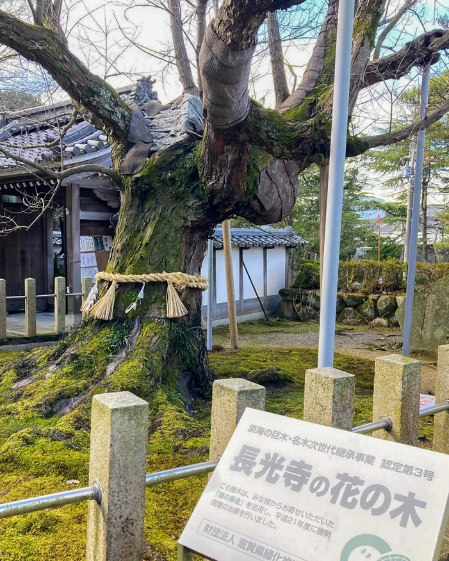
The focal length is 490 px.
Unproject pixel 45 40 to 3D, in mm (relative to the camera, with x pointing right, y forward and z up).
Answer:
(-1360, 3688, 1823)

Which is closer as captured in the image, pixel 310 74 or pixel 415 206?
pixel 310 74

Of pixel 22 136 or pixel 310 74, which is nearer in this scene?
pixel 310 74

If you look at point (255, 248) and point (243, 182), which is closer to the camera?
point (243, 182)

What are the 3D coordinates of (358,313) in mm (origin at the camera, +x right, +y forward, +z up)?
(3520, 13088, -867)

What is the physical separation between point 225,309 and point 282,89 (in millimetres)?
7688

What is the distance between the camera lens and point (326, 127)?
3.75 meters

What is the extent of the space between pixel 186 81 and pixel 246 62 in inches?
111

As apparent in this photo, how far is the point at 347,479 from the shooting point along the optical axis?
1428 mm

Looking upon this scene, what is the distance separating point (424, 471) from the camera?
1.40 metres

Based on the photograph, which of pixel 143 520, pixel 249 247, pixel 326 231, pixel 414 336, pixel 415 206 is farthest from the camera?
pixel 249 247

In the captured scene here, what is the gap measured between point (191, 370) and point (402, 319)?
569 cm

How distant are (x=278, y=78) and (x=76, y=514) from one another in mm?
4541

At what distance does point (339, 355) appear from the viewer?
25.3 ft

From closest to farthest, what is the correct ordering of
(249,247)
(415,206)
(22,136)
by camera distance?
1. (415,206)
2. (22,136)
3. (249,247)

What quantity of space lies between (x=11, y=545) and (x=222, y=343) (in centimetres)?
733

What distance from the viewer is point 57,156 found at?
7797mm

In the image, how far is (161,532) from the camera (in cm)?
238

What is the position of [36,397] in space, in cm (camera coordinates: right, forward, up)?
(-156, 408, -97)

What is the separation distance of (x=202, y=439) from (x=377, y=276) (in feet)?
35.4

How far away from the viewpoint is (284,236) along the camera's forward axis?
586 inches

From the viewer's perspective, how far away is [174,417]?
3.73 meters

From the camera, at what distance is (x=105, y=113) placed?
4303 millimetres
